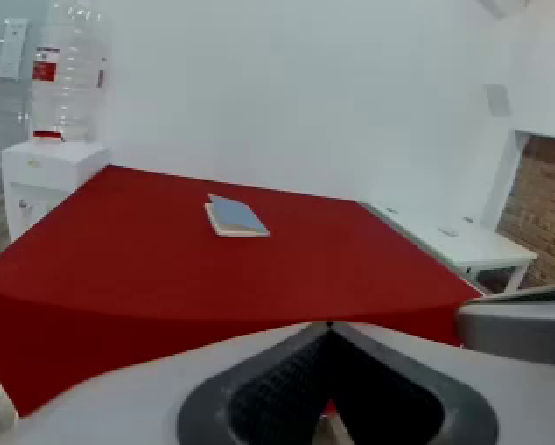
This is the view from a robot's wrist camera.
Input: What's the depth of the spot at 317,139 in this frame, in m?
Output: 1.160m
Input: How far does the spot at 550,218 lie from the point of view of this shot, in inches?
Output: 43.8in
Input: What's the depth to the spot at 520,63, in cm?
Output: 103.8cm
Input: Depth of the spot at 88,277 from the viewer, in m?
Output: 0.449m
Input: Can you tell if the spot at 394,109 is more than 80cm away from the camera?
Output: Yep
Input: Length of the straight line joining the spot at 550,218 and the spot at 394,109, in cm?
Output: 123.3cm
